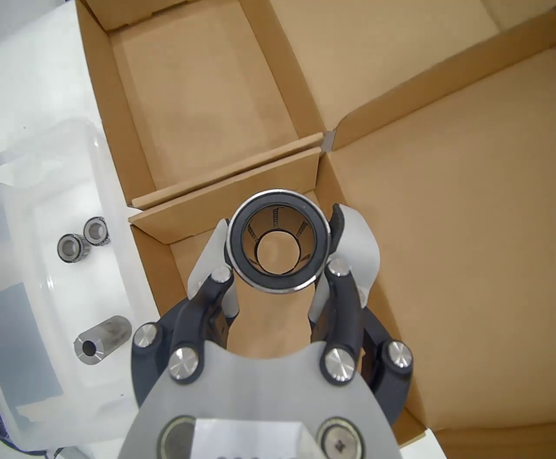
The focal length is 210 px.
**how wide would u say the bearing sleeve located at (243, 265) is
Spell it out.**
Five centimetres

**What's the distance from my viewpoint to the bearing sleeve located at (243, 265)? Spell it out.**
Nine centimetres

